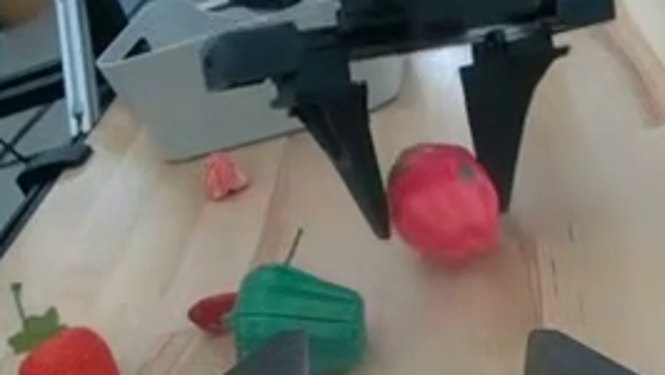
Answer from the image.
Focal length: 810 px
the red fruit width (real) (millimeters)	47
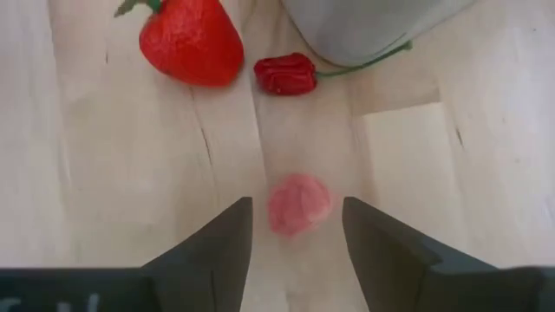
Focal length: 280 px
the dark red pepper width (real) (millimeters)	18
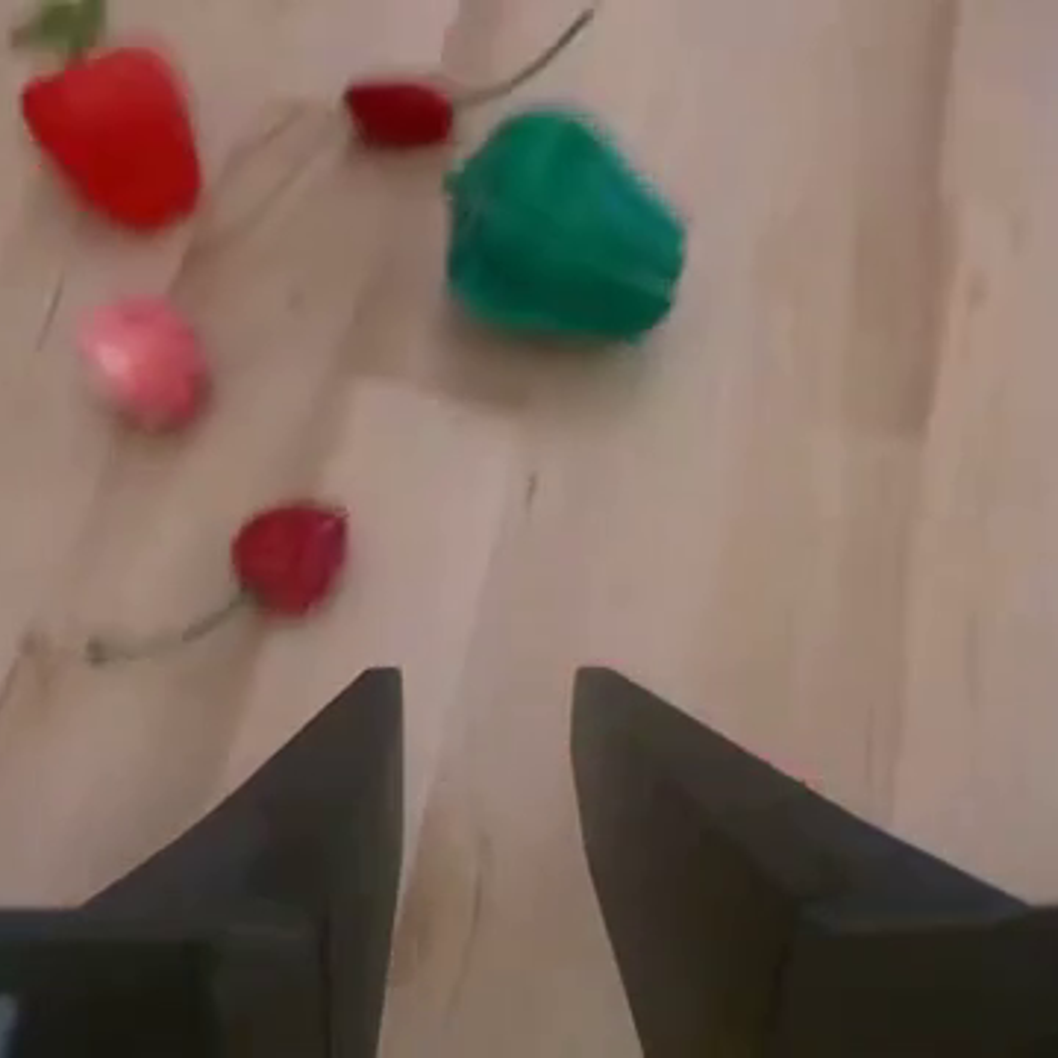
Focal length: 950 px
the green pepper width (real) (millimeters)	52
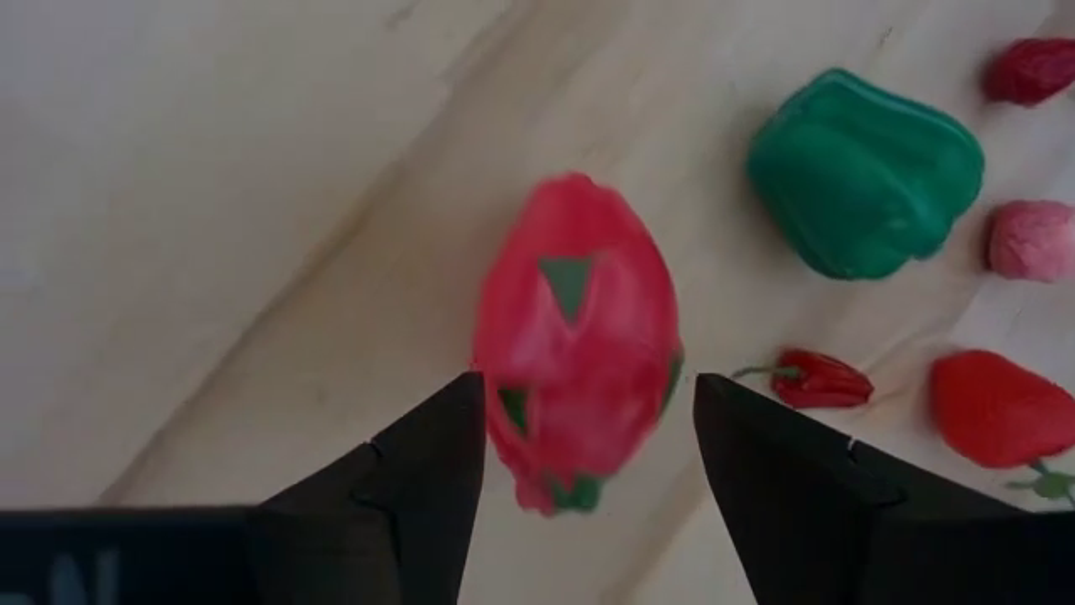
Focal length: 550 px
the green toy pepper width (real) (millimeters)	55
